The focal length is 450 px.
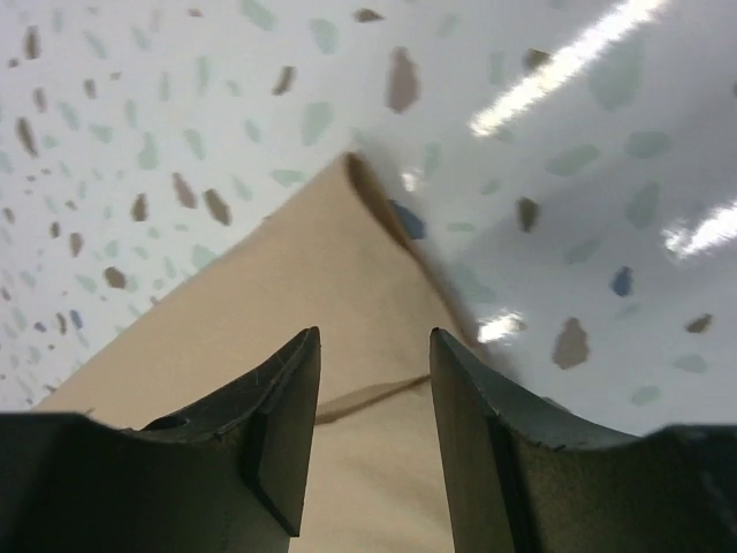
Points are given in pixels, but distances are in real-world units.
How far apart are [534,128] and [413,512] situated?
0.657 feet

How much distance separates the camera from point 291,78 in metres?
0.189

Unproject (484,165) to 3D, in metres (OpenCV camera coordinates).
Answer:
(0.039, -0.044, 0.167)

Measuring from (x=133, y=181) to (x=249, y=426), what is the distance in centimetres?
22.9

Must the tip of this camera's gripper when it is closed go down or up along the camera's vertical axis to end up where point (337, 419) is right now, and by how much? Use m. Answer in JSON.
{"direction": "down", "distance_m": 0.056}

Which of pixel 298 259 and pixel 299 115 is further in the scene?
pixel 298 259

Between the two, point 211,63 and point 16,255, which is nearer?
point 211,63

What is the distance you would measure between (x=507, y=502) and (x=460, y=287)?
13.0 cm

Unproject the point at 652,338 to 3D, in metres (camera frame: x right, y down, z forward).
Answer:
(0.099, 0.020, 0.162)

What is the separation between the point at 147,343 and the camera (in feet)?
0.979

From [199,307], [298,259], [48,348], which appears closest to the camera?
[298,259]

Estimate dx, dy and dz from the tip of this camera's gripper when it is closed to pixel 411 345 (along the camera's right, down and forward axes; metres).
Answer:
(0.017, 0.010, 0.057)

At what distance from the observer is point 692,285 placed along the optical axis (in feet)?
0.495

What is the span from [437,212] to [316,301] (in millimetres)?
78

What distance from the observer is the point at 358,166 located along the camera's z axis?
188 millimetres

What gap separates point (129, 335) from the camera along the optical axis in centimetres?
30.5

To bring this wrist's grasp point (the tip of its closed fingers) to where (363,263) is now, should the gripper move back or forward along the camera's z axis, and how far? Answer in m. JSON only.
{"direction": "forward", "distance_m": 0.054}

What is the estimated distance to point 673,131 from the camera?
0.139 metres

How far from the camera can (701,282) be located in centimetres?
14.9

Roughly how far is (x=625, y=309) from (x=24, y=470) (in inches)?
6.85

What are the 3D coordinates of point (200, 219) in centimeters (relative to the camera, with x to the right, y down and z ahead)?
(-9.4, -3.4, 23.9)

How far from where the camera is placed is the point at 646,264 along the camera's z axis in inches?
6.09

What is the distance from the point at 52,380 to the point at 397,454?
321mm

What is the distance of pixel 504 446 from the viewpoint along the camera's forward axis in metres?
0.064

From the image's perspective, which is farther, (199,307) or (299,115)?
(199,307)

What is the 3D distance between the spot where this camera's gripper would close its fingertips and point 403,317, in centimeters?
5.5

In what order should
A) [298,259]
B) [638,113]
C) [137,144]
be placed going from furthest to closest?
[137,144]
[298,259]
[638,113]
